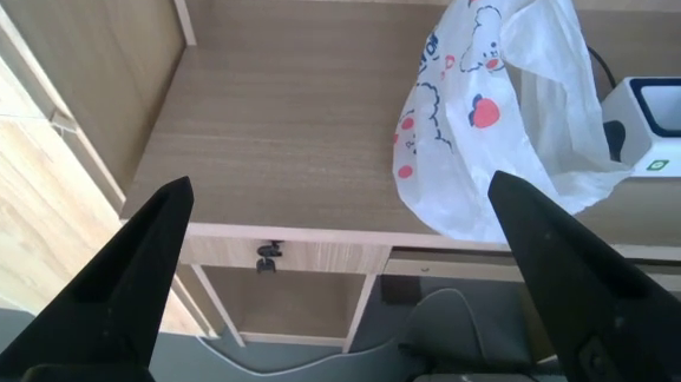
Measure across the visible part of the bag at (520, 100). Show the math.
Actual size ≈ 24.4 cm
Edge pixels: (394, 143), (592, 76)
Size in pixels = √((592 - 394)² + (143 - 76)²) = 209 px
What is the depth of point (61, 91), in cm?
37.7
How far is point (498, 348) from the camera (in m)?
1.043
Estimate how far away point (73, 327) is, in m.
0.076
